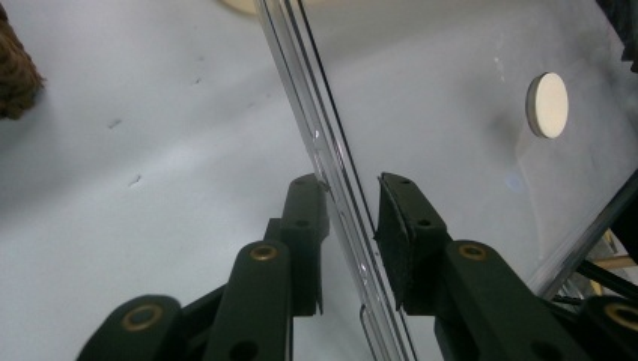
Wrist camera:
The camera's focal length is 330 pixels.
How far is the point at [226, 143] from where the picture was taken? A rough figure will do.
Roughly 13 centimeters from the viewpoint.
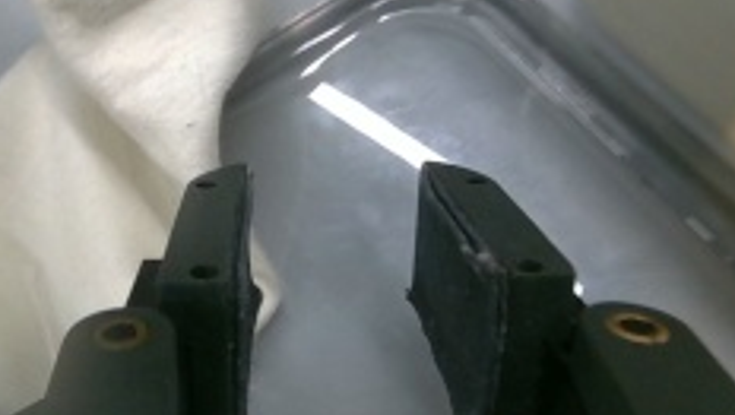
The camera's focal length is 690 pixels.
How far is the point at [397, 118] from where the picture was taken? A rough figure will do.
Roughly 15 centimeters from the viewpoint.
